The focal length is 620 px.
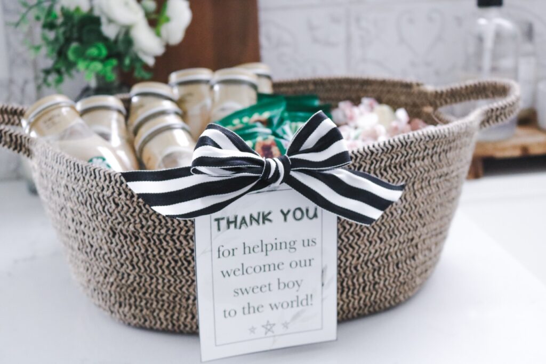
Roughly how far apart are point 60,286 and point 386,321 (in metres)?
0.38

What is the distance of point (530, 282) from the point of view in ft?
2.27

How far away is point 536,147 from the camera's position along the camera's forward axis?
1.03 metres

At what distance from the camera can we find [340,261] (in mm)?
568

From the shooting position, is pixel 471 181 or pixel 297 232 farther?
pixel 471 181

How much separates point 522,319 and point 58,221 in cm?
47

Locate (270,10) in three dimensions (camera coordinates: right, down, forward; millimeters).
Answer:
(-4, -300, 1074)

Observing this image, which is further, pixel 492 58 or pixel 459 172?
pixel 492 58

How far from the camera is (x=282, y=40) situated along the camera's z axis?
1092 millimetres

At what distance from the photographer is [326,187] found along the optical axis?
512 mm

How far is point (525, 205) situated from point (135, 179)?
672mm

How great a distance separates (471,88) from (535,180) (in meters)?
0.35

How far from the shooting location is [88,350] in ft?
1.93

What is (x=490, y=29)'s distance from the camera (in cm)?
103

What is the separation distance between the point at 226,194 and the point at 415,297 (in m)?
0.28

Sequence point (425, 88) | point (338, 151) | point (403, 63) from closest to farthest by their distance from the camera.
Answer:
1. point (338, 151)
2. point (425, 88)
3. point (403, 63)

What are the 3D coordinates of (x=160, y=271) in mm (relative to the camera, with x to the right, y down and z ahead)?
(-98, 78, 539)

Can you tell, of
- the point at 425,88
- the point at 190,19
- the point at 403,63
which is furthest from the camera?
the point at 403,63

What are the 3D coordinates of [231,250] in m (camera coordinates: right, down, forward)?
(-0.03, 0.06, 0.51)

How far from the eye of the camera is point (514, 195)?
3.19 ft

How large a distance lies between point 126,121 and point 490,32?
24.8 inches

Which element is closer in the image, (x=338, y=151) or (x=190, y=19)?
(x=338, y=151)

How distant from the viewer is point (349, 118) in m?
0.79
